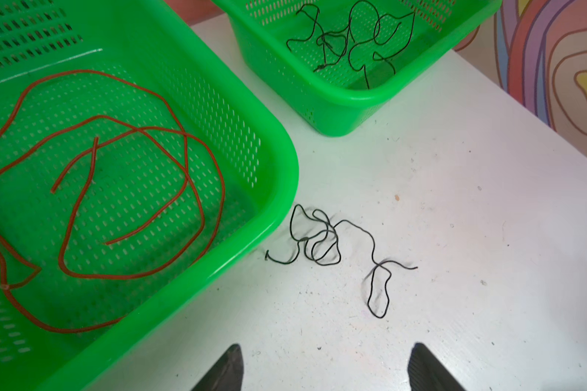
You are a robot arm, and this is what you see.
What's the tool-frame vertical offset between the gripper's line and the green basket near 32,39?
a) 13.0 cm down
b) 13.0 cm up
b) 13.0 cm up
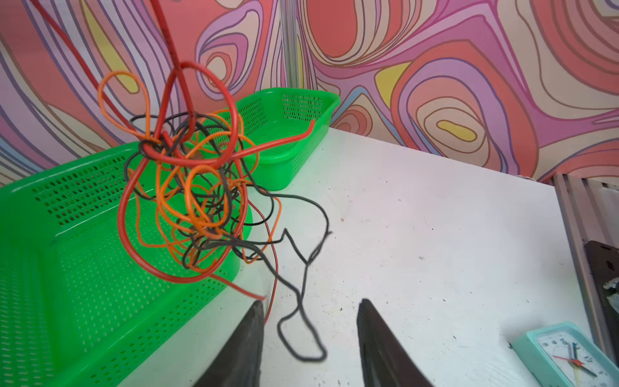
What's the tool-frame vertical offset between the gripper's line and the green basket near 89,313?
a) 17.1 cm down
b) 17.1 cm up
a) 17.1 cm down
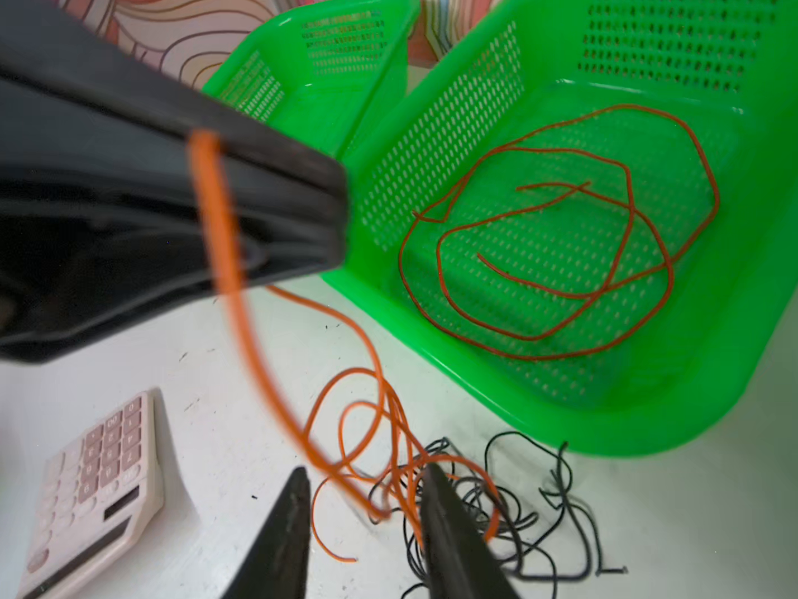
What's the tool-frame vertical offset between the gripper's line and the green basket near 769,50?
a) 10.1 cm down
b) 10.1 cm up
b) 10.1 cm up
